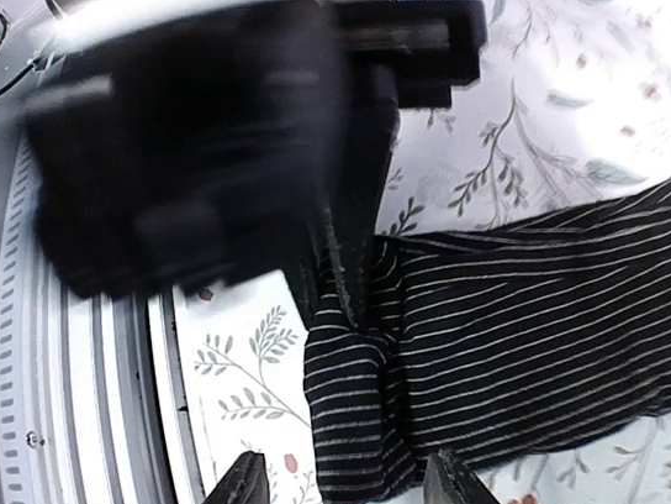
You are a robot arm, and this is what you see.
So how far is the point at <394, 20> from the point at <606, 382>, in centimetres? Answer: 14.1 cm.
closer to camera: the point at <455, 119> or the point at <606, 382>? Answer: The point at <606, 382>.
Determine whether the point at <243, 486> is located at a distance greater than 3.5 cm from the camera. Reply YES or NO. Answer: YES.
